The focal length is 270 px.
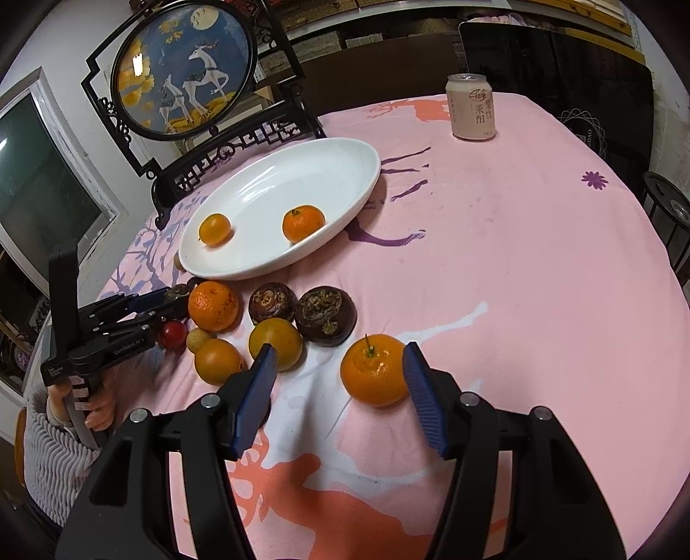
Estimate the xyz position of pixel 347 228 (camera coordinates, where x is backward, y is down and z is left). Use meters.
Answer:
(-0.248, -0.050, -0.006)

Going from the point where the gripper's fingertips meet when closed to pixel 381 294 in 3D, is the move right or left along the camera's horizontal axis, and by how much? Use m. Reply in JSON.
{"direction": "right", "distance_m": 0.028}

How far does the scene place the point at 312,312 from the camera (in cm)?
17.1

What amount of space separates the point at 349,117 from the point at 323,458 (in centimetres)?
55.6

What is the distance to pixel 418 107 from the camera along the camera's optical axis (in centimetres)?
41.8

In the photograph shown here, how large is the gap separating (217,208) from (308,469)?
345 mm

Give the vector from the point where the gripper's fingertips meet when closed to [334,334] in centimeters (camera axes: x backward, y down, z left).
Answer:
(-4.0, -0.3, 0.5)

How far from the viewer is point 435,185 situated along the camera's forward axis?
24.8 centimetres

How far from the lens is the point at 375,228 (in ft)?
0.777

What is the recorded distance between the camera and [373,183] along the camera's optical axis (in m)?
0.225

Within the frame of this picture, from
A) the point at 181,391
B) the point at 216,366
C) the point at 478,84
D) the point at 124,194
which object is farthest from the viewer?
the point at 124,194

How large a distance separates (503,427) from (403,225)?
0.190 metres

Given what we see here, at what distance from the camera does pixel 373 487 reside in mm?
112

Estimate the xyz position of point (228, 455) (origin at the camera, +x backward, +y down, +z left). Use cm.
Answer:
(-6.1, 5.1, 3.3)

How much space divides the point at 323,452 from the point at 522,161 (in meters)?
0.339

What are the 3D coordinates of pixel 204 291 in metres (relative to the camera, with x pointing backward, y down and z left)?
(-0.203, 0.009, 0.115)

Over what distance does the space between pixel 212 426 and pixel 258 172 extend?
0.378m

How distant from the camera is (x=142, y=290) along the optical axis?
12.88 inches

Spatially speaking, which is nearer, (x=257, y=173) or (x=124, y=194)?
(x=257, y=173)

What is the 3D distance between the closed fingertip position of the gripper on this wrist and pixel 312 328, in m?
0.046

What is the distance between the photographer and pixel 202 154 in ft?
1.450

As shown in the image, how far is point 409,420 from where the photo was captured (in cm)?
13.1

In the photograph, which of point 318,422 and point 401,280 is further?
point 401,280

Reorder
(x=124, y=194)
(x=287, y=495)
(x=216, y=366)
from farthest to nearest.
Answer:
(x=124, y=194) → (x=216, y=366) → (x=287, y=495)

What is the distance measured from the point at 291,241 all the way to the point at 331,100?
1068 millimetres

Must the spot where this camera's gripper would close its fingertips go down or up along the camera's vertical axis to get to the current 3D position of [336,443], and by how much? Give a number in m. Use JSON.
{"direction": "down", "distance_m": 0.058}
